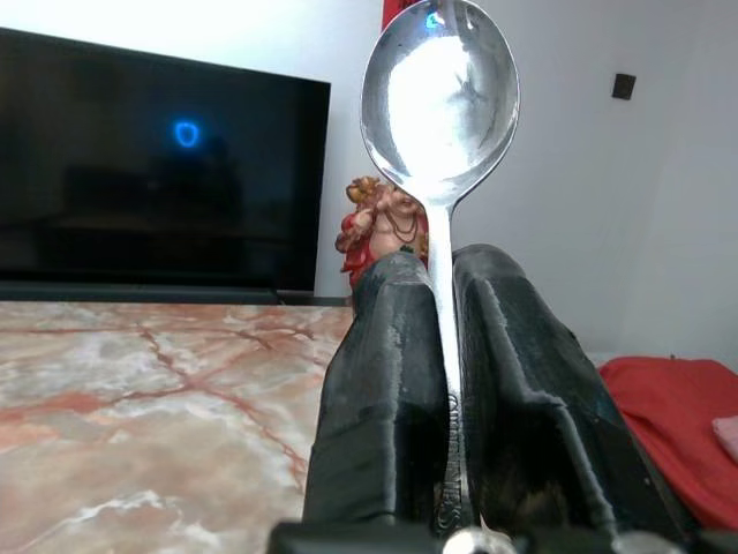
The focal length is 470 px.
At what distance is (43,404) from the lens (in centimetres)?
49.6

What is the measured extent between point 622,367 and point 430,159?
3.187ft

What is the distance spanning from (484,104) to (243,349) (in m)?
0.637

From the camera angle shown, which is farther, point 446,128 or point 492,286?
point 446,128

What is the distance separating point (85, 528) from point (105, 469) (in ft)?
0.228

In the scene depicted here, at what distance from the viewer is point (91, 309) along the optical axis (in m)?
0.794

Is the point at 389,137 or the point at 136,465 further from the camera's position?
the point at 136,465

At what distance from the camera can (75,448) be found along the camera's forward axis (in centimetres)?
43.0

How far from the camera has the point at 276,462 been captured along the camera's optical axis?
44.2 centimetres

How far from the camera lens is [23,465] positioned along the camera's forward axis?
0.400m

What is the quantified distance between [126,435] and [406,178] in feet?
1.508

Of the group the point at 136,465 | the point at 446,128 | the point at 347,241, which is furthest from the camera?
the point at 347,241

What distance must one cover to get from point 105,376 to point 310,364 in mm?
260

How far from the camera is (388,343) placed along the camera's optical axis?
6.5cm

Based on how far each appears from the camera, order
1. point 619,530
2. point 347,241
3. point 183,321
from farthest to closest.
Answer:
point 347,241 → point 183,321 → point 619,530

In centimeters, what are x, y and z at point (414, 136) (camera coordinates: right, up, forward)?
(1.1, 3.6, 11.7)

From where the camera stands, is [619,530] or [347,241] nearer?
[619,530]

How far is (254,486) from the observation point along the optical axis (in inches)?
15.93

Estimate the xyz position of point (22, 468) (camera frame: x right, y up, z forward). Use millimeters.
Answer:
(-297, -162, 398)

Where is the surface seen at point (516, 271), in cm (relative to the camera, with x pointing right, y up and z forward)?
(2.6, 0.1, 8.3)

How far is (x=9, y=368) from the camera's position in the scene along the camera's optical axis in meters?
0.562

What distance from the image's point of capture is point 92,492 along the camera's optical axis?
14.89 inches
